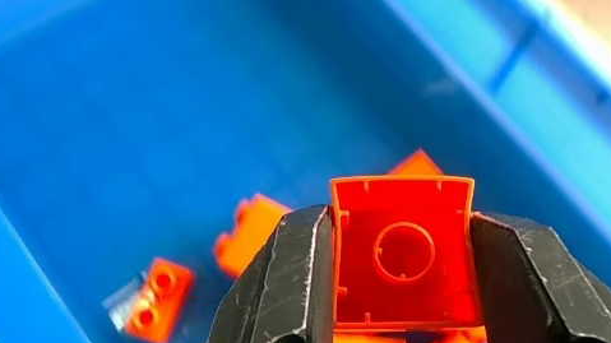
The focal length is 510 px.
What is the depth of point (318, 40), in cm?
24.0
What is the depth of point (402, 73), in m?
0.232
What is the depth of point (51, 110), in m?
0.221
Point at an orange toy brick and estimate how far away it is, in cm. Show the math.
Pixel: (158, 304)
Endpoints: (144, 339), (175, 263)
Apparent size = sqrt((175 - 144)^2 + (339 - 263)^2) = 82 px
True size: about 3.0 cm
Distance from the camera = focal length * true size / apparent size = 510 * 3.0 / 82 = 18.7 cm
